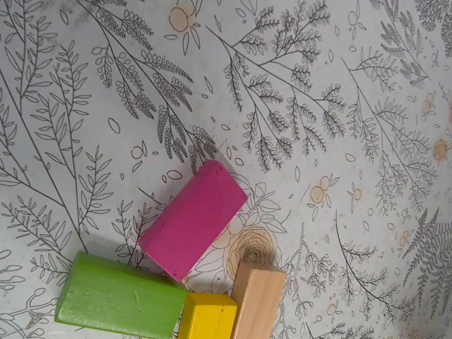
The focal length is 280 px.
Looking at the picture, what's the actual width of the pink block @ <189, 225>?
3.1 cm.

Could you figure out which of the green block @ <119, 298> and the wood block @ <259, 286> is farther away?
The wood block.

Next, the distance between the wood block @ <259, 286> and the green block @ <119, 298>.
8.7 cm.

